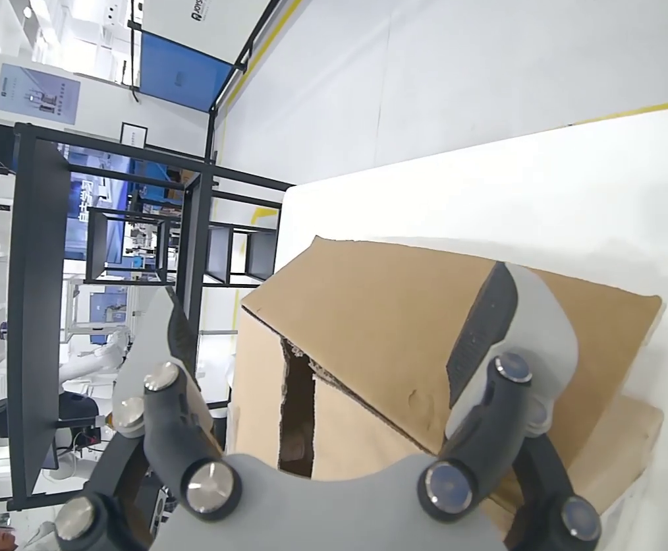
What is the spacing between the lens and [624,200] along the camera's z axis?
179 millimetres

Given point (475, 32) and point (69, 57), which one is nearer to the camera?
point (475, 32)

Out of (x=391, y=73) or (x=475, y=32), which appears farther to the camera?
(x=391, y=73)

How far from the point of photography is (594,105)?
0.64m

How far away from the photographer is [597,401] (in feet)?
0.37

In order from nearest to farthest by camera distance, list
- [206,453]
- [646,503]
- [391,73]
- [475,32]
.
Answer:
[206,453]
[646,503]
[475,32]
[391,73]

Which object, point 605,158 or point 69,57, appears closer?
point 605,158

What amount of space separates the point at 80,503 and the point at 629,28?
1037mm

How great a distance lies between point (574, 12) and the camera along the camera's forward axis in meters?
0.67

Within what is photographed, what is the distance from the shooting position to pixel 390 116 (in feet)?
4.05

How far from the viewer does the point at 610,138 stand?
0.18 m

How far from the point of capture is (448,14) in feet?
3.32

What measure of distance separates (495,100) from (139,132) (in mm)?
3991

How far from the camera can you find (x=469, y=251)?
0.28m

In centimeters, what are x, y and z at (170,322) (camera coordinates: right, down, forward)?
(-5.0, 1.5, 9.9)

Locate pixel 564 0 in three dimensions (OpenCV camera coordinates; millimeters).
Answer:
(586, -693, 692)

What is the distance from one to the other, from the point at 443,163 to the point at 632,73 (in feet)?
2.19

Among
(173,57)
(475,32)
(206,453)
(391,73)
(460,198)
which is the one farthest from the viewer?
(173,57)

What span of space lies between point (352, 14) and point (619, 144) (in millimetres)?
1894

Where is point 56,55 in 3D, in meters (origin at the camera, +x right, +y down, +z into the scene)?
(-3.298, -2.576, 3.458)

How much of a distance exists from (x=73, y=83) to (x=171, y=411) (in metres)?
4.73

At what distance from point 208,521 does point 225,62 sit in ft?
12.52

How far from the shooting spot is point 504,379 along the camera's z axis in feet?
0.24
